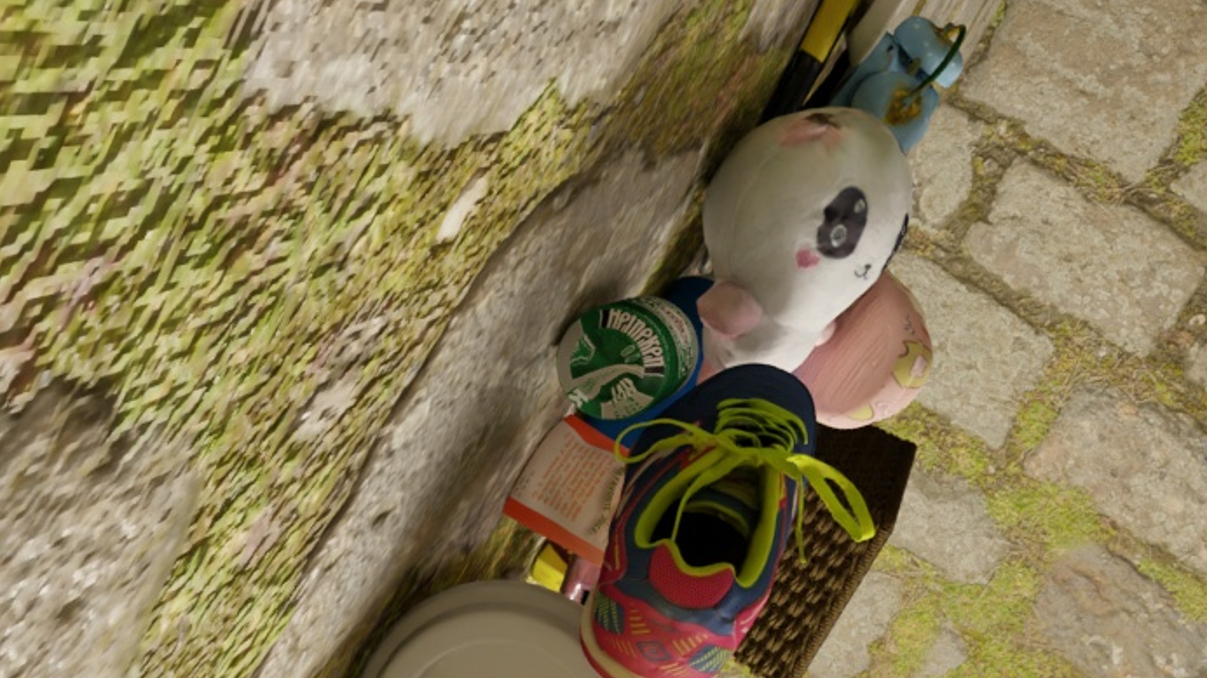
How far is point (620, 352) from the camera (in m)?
0.728
